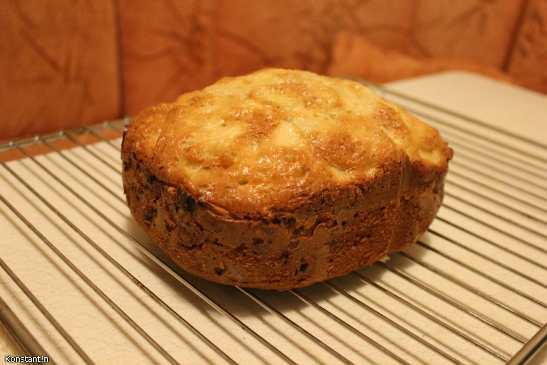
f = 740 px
The length of the baked cake located at (x=283, y=178) is about 18.5cm.
From the image, the width of the baked cake located at (x=283, y=178) is estimated at 12.5cm.
